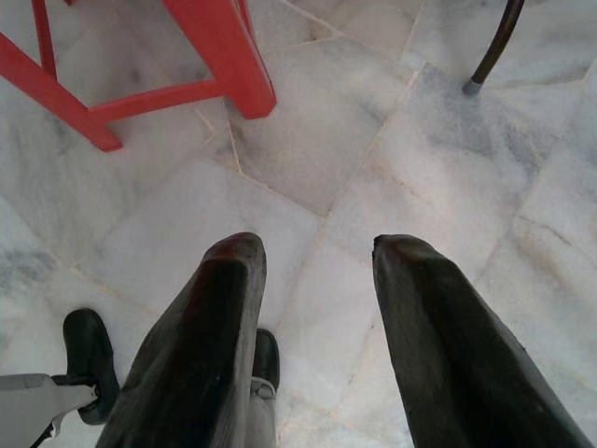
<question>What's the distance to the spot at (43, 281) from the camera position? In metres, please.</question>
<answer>It's 0.663 metres away.</answer>
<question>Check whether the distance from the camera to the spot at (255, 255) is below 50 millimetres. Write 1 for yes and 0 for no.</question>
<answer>0</answer>
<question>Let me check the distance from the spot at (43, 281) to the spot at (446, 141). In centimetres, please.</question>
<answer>Around 75.3 centimetres.</answer>
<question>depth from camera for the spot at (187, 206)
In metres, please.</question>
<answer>The camera is 0.659 metres from the spot at (187, 206).</answer>
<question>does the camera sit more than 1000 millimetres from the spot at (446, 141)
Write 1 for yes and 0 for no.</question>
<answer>0</answer>
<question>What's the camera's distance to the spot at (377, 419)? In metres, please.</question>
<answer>Roughly 0.614 metres from the viewpoint.</answer>
